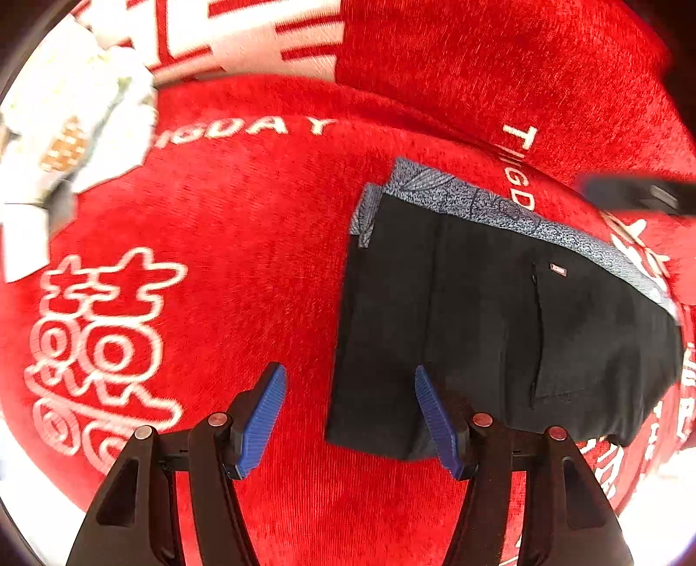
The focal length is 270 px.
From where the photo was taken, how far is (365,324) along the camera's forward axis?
157 mm

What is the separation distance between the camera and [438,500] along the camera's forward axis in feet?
0.45

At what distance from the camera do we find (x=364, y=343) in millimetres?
154

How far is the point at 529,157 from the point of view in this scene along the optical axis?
19.9 centimetres

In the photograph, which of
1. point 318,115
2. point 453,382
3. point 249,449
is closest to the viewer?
point 249,449

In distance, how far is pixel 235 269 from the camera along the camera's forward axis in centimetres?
15.8

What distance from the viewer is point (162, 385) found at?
0.13 m

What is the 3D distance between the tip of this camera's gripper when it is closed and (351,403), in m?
0.03

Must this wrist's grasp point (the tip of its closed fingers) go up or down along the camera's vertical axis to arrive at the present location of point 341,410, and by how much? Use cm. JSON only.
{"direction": "down", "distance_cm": 3.1}

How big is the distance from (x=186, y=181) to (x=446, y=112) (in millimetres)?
228

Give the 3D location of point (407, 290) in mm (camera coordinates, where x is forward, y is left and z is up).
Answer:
(162, -35, 4)

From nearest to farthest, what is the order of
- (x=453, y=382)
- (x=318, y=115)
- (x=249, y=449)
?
(x=249, y=449) < (x=453, y=382) < (x=318, y=115)

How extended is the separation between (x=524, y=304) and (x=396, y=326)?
9.4cm

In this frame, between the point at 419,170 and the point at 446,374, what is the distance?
0.481ft

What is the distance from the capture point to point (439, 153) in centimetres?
20.8

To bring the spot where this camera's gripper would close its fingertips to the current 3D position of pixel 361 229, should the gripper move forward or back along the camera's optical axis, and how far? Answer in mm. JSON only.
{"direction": "forward", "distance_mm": 44}

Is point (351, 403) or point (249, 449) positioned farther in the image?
point (351, 403)

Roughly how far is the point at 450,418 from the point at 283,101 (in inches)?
10.23

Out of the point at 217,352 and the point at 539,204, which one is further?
the point at 539,204

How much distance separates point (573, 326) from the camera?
0.15 meters

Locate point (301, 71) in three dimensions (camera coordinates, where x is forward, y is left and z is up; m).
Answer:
(0.185, 0.045, 0.211)

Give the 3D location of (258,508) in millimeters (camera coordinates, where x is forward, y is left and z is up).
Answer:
(126, 58, -136)

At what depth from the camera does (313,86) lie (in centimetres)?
19.3

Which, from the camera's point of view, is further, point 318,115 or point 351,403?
point 318,115

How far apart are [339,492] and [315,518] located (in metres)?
0.03

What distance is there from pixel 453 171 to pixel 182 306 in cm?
23.4

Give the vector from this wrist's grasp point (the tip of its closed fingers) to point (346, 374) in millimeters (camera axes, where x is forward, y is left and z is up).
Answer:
(20, 1, -10)
